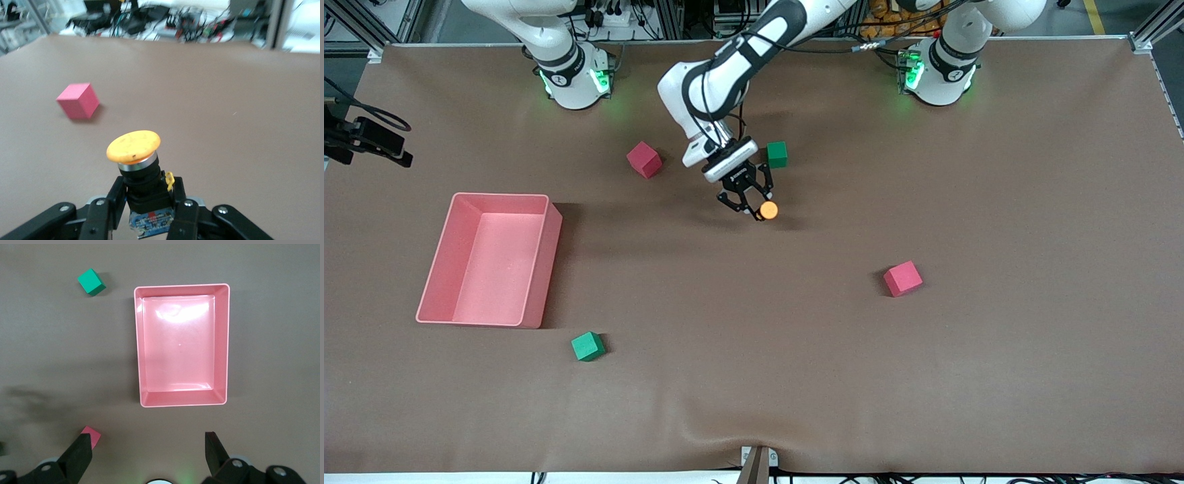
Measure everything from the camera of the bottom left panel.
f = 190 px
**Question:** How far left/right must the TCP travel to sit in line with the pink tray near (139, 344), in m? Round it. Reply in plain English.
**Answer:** The side-to-side move that centers the gripper on the pink tray near (139, 344) is 0.05 m left.

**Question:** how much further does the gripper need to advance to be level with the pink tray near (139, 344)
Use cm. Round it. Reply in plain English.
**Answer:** Projected onto the approach axis, the distance from the fingertips to the pink tray near (139, 344) comes to 40 cm.

